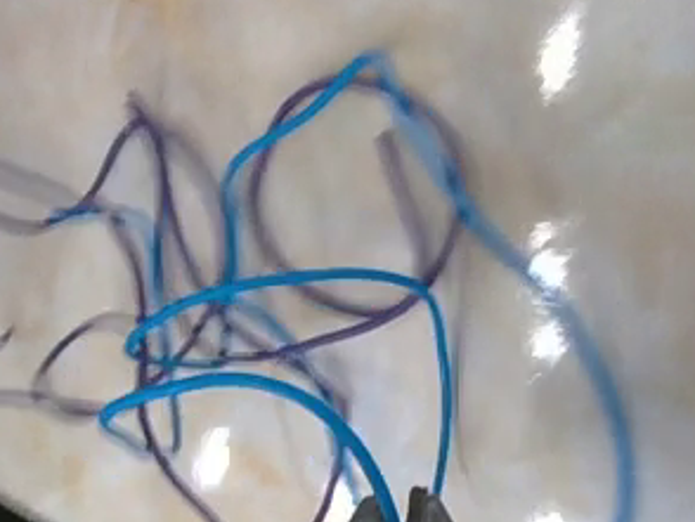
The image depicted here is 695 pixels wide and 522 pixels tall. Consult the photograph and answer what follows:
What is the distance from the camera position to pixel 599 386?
0.517ft

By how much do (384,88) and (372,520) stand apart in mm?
82

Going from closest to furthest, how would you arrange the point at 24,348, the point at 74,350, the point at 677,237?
the point at 677,237 → the point at 74,350 → the point at 24,348

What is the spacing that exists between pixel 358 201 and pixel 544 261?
0.042 m

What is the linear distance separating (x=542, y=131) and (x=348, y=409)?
0.264 ft

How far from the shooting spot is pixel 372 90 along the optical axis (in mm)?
175

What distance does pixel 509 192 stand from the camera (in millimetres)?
160

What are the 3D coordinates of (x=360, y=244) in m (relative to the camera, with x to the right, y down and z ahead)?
(0.003, -0.003, 0.187)

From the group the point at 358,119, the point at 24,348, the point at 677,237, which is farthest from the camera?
the point at 24,348

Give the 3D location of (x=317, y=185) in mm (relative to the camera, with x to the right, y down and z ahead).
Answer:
(-6, -15, 191)

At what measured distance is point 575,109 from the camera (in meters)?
0.147

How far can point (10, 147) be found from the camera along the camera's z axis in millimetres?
267

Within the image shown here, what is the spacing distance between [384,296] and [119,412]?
117 mm

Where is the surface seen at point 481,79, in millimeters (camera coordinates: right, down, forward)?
(22, -30, 158)

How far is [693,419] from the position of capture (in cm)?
14.6

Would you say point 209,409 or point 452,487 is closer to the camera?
point 452,487

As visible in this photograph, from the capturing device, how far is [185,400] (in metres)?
0.246

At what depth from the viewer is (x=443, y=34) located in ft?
0.528

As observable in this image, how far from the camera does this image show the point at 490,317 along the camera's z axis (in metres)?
0.170

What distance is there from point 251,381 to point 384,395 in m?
0.040

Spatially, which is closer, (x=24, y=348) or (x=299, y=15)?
(x=299, y=15)

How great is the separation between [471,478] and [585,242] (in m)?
0.058

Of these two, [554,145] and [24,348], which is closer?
[554,145]
